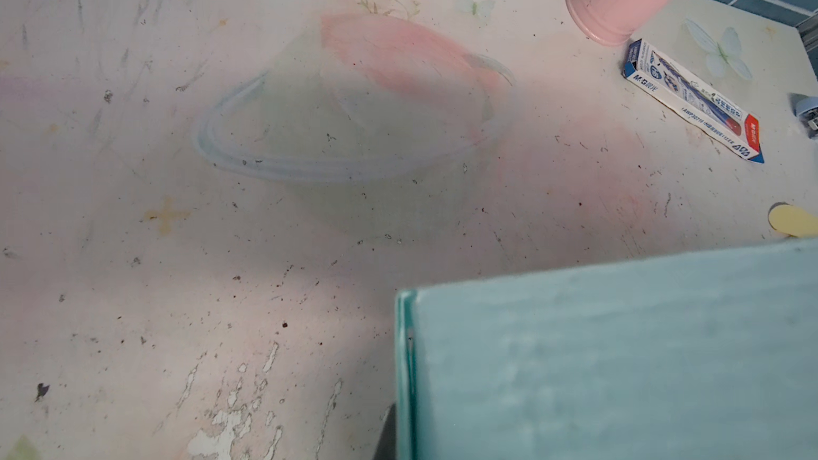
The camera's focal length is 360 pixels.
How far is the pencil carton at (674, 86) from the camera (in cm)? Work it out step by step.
True span ≈ 19.2 cm
Edges: (627, 53), (760, 146)
Span in the image = √((760 − 627)² + (146 − 53)²) = 162 px
Distance = focal length × true span / span in the image = 360 × 19.2 / 162 = 42.7 cm
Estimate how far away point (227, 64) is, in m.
0.27
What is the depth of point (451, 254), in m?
0.28
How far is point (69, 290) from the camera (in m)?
0.20
